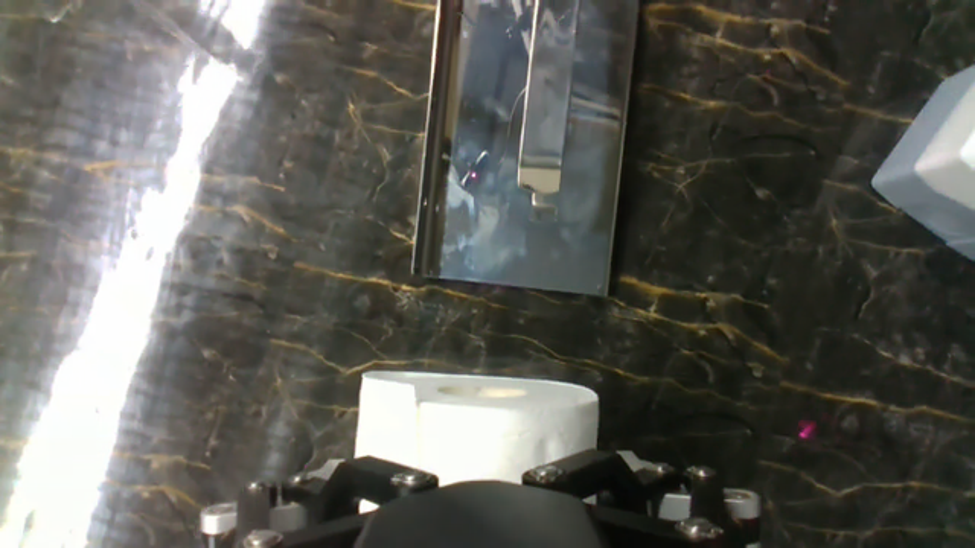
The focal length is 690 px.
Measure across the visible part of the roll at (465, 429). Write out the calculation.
Actual size ≈ 9.7 cm
Edge pixels: (357, 423), (596, 437)
Size in pixels = √((596 - 357)² + (437 - 423)²) = 239 px
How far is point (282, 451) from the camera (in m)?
0.35
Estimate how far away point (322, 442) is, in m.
0.35
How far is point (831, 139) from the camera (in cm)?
35.6
